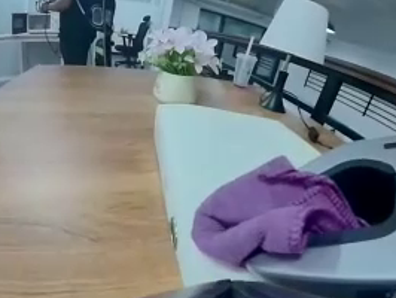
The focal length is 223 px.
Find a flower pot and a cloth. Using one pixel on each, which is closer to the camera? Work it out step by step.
Flower pot: at (179, 84), depth ~ 53.1 cm
Cloth: at (271, 212), depth ~ 10.4 cm
Comparison: 10.4 < 53.1
Closer to the camera: cloth
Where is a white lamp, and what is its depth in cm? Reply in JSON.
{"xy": [297, 31], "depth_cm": 59.4}
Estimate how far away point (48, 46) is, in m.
2.458
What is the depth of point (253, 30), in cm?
541.7
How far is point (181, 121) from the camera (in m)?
0.320
